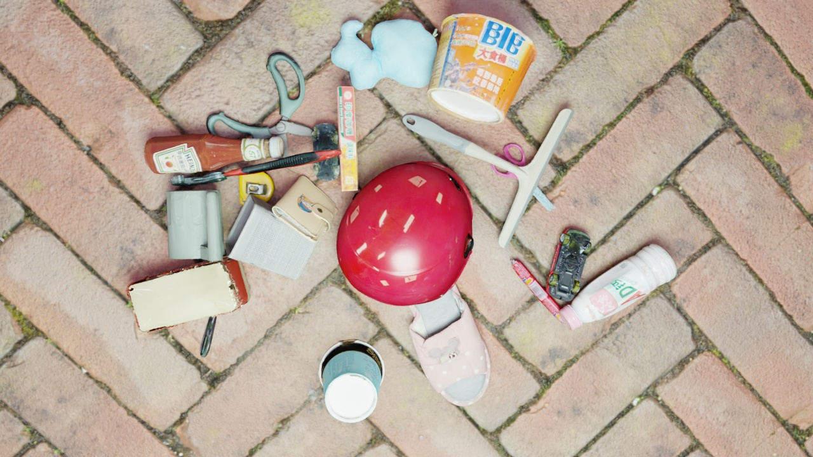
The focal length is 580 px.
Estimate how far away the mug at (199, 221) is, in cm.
89.0
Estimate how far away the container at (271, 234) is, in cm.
90.2
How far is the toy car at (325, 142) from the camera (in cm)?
92.8
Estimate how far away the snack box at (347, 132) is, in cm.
90.6
